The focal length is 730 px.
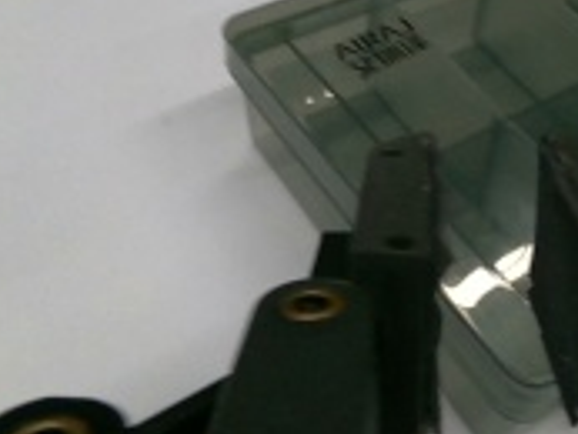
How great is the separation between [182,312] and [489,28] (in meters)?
0.128

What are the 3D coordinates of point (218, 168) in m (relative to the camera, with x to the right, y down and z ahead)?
(-0.021, -0.015, 0.238)

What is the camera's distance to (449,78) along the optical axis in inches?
7.81

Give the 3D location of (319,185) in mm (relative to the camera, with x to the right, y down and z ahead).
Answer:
(8, -8, 190)

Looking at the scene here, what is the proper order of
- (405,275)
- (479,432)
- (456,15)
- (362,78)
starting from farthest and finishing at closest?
(456,15) → (362,78) → (479,432) → (405,275)

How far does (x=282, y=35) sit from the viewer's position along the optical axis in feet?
0.692

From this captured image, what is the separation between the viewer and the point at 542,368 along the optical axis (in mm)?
145

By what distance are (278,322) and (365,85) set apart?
138 mm

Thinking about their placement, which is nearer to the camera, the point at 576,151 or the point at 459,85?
the point at 576,151

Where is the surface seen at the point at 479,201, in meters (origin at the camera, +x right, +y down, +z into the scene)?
(0.055, -0.004, 0.205)

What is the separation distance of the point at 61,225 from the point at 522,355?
5.58 inches

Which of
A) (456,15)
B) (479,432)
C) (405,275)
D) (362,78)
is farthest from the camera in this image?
(456,15)

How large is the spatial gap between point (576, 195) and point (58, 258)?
6.65 inches

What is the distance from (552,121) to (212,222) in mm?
106

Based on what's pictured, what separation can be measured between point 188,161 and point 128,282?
0.045m

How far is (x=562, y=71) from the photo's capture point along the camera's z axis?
21.3 cm

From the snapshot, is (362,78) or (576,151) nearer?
(576,151)

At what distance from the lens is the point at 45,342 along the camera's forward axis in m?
0.206

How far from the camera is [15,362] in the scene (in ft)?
0.667

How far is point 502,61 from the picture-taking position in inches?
8.52

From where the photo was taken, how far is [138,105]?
10.08 inches

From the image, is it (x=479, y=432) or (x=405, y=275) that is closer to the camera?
(x=405, y=275)

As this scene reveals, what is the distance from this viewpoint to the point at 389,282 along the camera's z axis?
76mm
